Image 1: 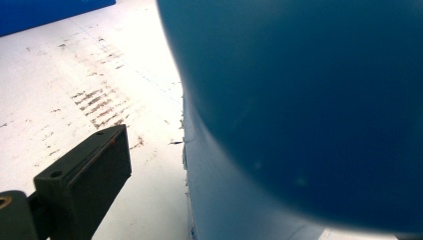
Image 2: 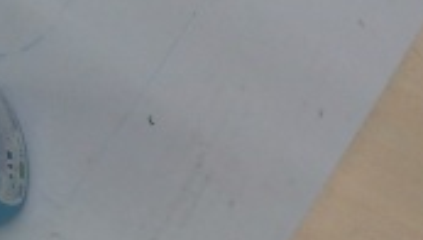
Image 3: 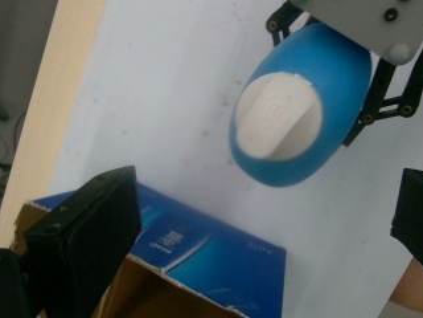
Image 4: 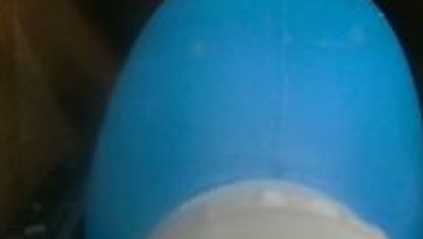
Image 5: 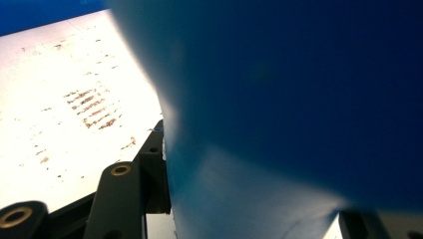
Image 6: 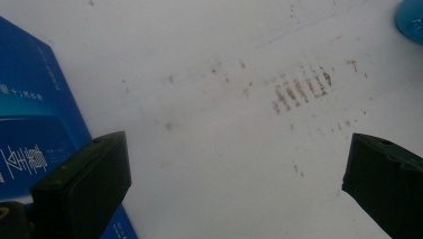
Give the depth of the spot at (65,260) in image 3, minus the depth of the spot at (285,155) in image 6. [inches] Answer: -7.9
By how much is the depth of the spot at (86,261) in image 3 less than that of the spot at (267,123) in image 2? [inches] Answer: 10.5
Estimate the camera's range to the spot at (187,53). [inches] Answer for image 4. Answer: 3.0
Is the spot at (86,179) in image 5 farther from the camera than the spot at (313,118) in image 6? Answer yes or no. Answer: No.
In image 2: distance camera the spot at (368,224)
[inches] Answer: 13.2
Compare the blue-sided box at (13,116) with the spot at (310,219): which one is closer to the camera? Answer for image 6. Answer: blue-sided box at (13,116)
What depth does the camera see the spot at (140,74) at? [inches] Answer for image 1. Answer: 10.2
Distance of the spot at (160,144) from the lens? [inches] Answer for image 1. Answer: 7.6
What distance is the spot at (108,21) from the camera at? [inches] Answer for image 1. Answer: 13.8
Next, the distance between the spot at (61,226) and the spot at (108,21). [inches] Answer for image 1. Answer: 14.5
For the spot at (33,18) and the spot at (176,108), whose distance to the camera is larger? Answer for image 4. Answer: spot at (33,18)
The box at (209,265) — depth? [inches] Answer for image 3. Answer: 10.9
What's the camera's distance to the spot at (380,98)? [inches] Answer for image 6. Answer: 10.6
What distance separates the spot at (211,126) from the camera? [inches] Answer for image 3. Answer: 15.1
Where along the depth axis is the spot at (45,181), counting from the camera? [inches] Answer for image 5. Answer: 6.3
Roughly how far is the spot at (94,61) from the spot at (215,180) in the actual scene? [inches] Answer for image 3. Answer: 9.5
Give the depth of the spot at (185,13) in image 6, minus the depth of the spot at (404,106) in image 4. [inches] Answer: 7.4
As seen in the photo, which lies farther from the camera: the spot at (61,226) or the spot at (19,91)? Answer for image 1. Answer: spot at (19,91)
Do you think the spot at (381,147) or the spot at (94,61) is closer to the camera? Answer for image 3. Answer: spot at (381,147)
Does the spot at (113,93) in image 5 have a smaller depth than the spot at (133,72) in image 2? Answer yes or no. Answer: Yes.
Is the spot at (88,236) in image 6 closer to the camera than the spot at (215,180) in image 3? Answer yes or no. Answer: Yes.
